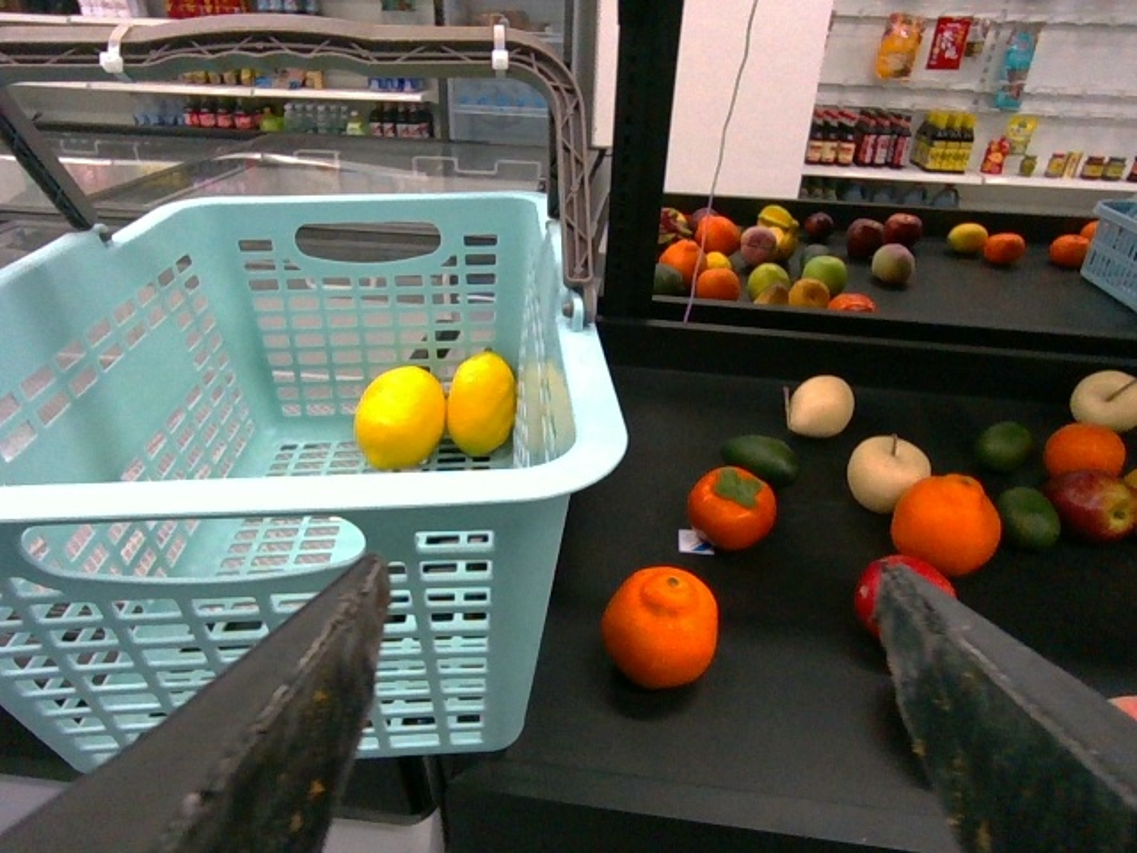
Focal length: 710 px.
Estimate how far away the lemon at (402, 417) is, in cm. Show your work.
Actual size ~ 6.4 cm
Edges: (356, 417), (445, 417)
Size in pixels = 445 - 356 = 89 px
Distance from the camera = focal length * actual size / size in pixels = 710 * 6.4 / 89 = 51.1 cm
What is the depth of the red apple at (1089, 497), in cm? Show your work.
Actual size ~ 7.8 cm
Edges: (1089, 470), (1089, 541)
Size in pixels = 541 - 470 = 71 px
Distance from the camera = focal length * actual size / size in pixels = 710 * 7.8 / 71 = 78.0 cm
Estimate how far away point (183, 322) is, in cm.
47.4
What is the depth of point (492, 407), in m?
0.53
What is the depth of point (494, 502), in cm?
21.1
